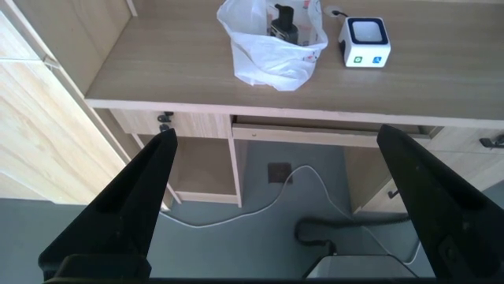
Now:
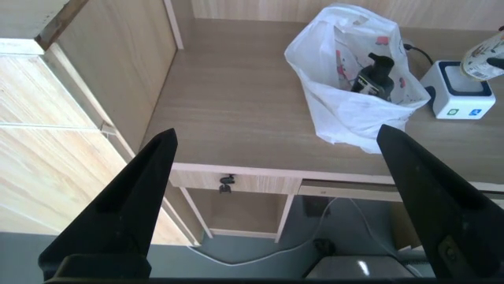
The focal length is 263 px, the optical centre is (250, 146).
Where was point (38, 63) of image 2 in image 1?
out of view
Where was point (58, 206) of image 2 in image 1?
[26, 156]
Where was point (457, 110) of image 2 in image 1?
[361, 58]
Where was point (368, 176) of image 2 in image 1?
[278, 109]
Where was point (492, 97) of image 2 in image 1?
[388, 45]
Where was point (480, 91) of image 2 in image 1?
[380, 40]
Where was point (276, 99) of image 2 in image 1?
[211, 53]
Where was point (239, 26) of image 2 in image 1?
out of view
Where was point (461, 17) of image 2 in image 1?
out of view
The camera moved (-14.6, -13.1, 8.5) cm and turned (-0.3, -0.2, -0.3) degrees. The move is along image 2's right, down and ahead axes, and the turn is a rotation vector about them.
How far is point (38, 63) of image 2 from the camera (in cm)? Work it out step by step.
Same point in image 1: out of view, so can't triangulate
Estimated depth ≈ 27.9 cm
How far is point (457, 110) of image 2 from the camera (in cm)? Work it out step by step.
Same point in image 1: (361, 58)
Lens distortion: small
Without the rotation = (361, 58) rotated by (0.3, 0.2, 0.3) degrees = (363, 57)
Disparity in x = 363 - 457 = -94 px
Pixels from centre = 363 - 250 = 113 px
Depth = (focal length · move right - pixels from centre · move ahead) / disparity = (263 · (-14.6) - 113 · 8.5) / (-94) = (-3839.8 - 960.5) / (-94) = -4800.3 / (-94) = 51.1 cm
